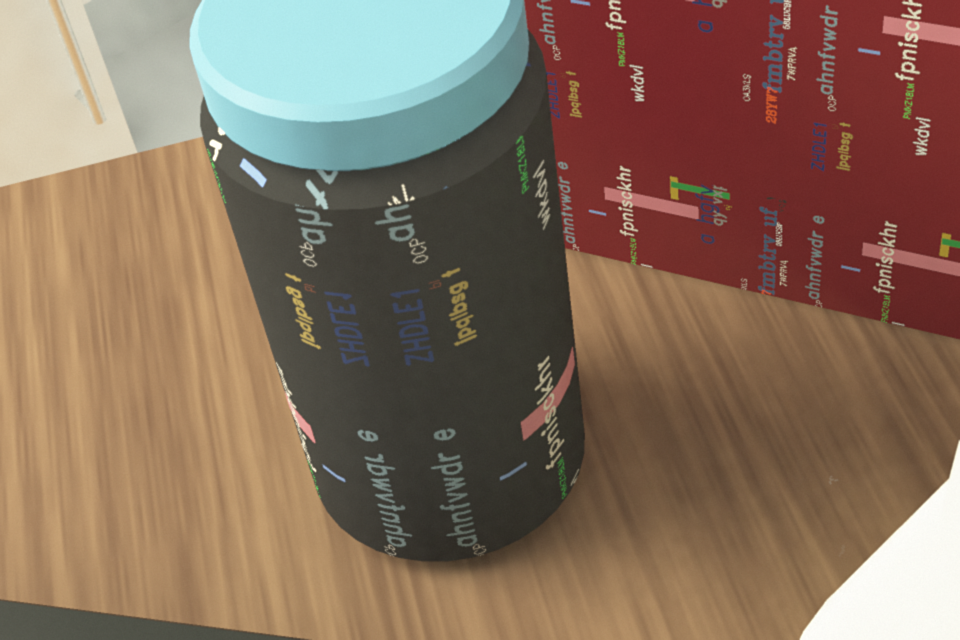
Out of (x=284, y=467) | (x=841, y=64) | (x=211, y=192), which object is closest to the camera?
(x=841, y=64)

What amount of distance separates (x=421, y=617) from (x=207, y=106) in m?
0.128

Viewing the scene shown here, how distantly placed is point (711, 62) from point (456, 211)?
0.105 m

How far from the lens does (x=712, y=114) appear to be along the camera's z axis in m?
0.369

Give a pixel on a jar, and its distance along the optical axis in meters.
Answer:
(403, 256), 0.283 meters

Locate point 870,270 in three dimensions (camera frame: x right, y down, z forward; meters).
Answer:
(0.097, -0.012, 0.384)

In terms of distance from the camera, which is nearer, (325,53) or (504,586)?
(325,53)

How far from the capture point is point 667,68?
0.364 metres

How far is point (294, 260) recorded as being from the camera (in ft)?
0.947

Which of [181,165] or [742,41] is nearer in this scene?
[742,41]

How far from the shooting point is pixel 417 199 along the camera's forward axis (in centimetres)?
27.4

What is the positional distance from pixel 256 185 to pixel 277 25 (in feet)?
0.095

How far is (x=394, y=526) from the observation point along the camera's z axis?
0.347 m

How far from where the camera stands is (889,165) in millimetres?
357

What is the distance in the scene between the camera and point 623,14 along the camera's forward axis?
358mm

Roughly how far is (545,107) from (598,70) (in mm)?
86

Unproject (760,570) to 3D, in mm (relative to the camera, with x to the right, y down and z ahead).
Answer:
(63, 57, 351)

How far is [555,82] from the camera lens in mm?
383
